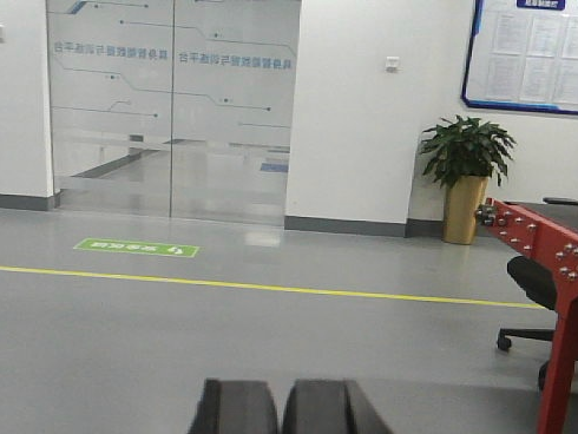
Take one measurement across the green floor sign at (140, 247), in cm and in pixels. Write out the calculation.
Actual size ≈ 77.7 cm
Edge pixels: (78, 243), (197, 252)
Size in pixels = √((197 - 78)² + (252 - 243)²) = 119 px
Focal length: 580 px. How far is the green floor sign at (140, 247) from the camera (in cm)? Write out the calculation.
Depth = focal length × actual size / size in pixels = 580 × 77.7 / 119 = 378.7 cm
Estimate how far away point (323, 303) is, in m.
3.025
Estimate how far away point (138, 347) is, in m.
2.367
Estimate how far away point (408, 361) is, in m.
2.421
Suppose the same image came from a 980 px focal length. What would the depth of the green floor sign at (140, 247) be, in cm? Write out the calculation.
Depth = focal length × actual size / size in pixels = 980 × 77.7 / 119 = 639.9 cm
